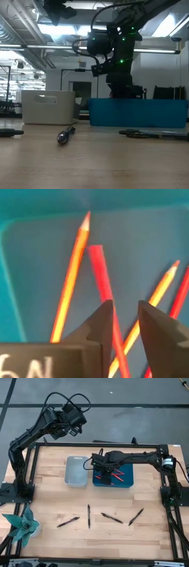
### What is the current distance between the fingertips and the red pencil seen at x=99, y=268?
around 4.8 cm

